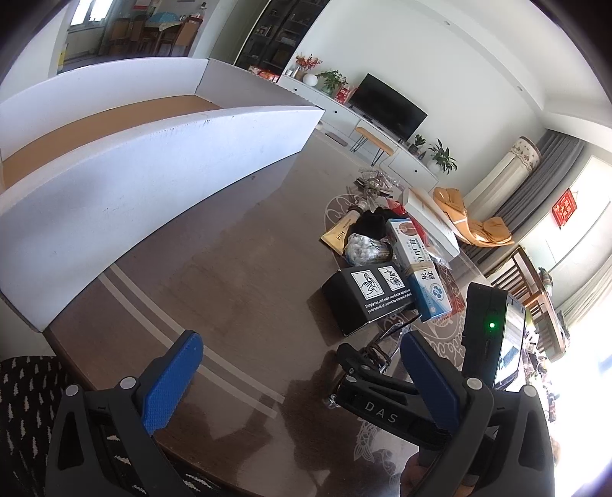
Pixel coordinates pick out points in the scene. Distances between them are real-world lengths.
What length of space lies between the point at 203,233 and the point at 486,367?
0.814ft

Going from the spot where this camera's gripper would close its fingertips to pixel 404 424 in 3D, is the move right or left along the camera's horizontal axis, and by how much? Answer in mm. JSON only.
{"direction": "right", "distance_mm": 62}

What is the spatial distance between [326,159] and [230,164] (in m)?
0.315

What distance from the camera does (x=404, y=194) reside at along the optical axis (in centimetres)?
60.8

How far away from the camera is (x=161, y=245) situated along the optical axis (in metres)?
0.184

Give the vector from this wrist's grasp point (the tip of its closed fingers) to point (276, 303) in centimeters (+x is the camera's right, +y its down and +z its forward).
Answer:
(-2.0, 0.0, 7.9)

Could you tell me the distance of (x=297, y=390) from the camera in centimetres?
16.8

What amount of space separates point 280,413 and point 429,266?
9.85 inches

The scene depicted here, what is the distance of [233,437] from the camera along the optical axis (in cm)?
12.5

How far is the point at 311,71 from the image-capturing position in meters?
2.351

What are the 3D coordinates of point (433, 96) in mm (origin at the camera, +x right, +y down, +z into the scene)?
(1655, -2086, 1997)

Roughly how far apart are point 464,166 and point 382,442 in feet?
10.857

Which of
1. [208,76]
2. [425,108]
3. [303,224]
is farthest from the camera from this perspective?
[425,108]

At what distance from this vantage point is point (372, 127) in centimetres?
242.4

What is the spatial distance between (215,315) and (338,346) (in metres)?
0.109

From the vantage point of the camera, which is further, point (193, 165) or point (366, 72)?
point (366, 72)

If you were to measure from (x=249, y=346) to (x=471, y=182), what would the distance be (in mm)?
3391

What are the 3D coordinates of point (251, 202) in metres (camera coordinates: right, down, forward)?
(-0.058, -0.076, 0.276)

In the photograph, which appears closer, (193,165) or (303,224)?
(193,165)

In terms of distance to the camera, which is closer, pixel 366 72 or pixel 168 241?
pixel 168 241

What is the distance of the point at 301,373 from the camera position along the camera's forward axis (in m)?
0.179

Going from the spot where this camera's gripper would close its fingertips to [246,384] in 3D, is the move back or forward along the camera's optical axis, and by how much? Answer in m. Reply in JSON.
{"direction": "forward", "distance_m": 0.023}

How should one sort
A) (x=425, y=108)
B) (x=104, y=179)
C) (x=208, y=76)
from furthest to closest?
(x=425, y=108) > (x=208, y=76) > (x=104, y=179)

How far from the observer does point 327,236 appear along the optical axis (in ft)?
0.978

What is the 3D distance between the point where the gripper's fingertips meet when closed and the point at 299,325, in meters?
0.079

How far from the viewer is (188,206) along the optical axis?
8.53 inches

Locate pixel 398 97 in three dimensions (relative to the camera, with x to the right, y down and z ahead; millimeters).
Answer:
(1224, -2063, 2179)
